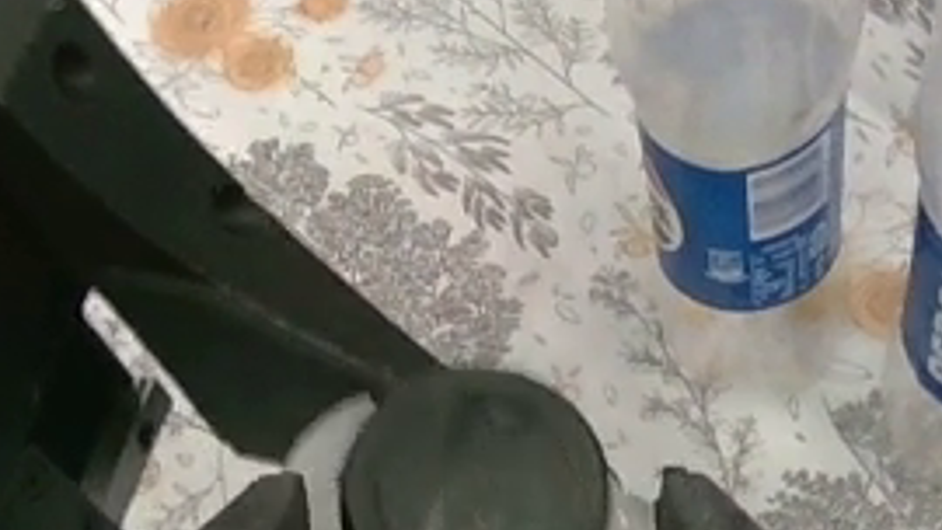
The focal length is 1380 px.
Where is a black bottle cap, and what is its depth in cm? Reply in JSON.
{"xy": [476, 479], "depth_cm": 14.6}
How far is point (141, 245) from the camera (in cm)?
19.4
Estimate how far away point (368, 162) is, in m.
0.54
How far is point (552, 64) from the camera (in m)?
0.55
